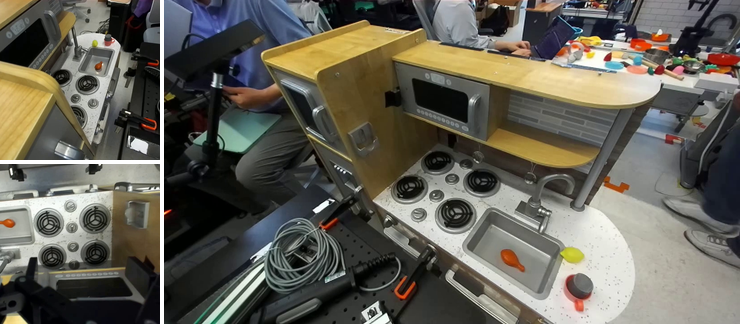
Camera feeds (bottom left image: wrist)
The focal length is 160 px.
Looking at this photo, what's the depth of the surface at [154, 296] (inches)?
Approximately 3.8 inches.
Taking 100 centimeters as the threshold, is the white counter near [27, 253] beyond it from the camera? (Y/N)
N
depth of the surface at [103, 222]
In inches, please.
Approximately 29.3 inches.
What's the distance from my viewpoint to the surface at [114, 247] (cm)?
75.5 centimeters.
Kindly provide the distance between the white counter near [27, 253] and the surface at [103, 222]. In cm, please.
The distance is about 38.1 centimeters.
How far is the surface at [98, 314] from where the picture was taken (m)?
0.084 meters.
